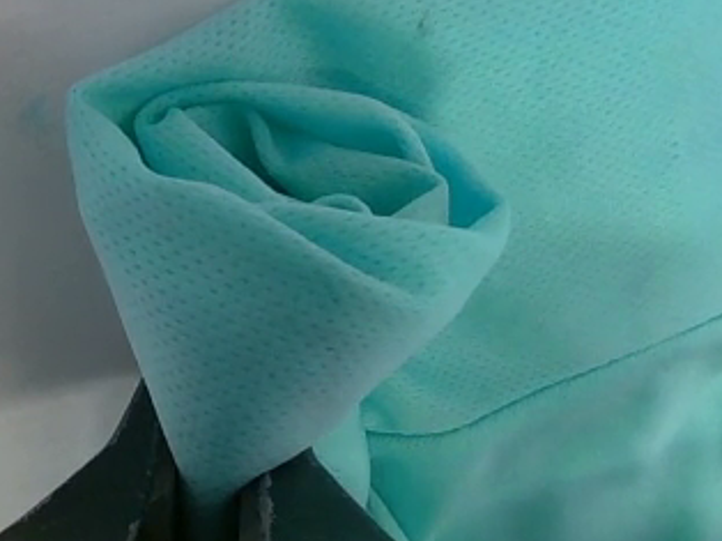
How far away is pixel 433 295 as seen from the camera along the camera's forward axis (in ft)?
0.396

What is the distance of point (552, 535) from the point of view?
22.3 cm

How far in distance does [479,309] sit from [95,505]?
0.318 feet

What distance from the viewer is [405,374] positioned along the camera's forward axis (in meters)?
0.170

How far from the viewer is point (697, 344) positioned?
0.206m

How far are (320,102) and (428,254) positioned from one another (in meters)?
0.028

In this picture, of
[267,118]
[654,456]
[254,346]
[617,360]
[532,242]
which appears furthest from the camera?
[654,456]

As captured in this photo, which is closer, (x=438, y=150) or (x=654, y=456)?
(x=438, y=150)

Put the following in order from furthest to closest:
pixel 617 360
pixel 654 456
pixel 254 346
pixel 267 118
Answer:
1. pixel 654 456
2. pixel 617 360
3. pixel 267 118
4. pixel 254 346

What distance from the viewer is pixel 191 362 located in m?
0.107

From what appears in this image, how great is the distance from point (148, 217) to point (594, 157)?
0.087 meters

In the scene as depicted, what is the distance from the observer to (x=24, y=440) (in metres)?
0.148

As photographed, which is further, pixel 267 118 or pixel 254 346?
pixel 267 118

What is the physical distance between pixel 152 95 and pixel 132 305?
3.1 centimetres

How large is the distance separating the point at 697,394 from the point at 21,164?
0.163 m

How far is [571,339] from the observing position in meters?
0.186

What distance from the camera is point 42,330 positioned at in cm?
13.8

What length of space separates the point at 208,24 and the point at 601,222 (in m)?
0.086

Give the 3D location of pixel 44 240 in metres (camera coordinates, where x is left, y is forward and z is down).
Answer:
(0.047, 0.130, -0.004)

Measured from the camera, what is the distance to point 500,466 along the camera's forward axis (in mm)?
199

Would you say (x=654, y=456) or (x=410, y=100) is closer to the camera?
(x=410, y=100)

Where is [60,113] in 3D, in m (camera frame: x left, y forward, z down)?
(0.041, 0.121, -0.022)

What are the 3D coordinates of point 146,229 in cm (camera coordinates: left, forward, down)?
(2.6, 10.7, -0.5)
